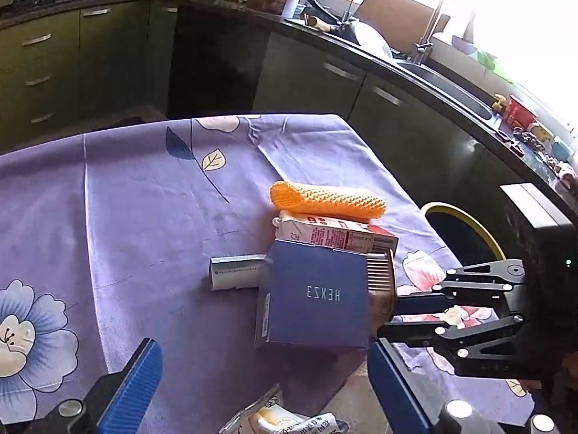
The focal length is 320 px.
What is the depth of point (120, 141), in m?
0.363
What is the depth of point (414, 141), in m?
0.807
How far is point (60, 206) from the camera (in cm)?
30.0
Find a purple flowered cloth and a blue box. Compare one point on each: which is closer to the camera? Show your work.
Purple flowered cloth: pixel (78, 247), depth ≈ 27.6 cm
Blue box: pixel (312, 290), depth ≈ 22.9 cm
Comparison: 22.9 < 27.6
Closer: blue box
